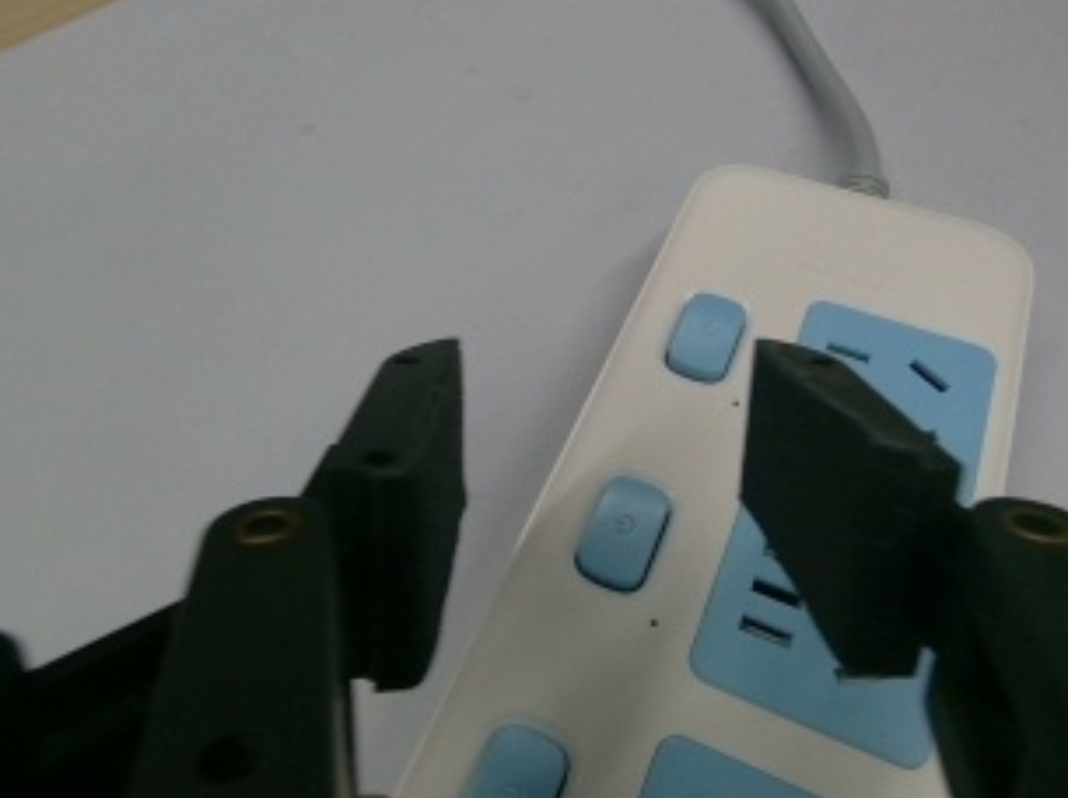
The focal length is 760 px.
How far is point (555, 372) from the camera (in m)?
0.18
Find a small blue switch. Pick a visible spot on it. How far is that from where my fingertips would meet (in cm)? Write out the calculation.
Where the fingertips would meet: pixel (622, 439), depth ≈ 11.2 cm
Small blue switch: pixel (621, 530), depth ≈ 12.4 cm
Ahead = object depth - fingertip depth = 12.4 - 11.2 = 1.2 cm
Right of the fingertips ≈ 0.1 cm
Down from the fingertips ≈ 1.6 cm
Distance = √(ahead² + right² + down²) = √(1.2² + 0.1² + 1.6²) = 2.0 cm
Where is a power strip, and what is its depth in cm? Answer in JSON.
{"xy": [653, 701], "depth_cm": 10.9}
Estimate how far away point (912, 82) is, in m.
0.23
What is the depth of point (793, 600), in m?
0.12
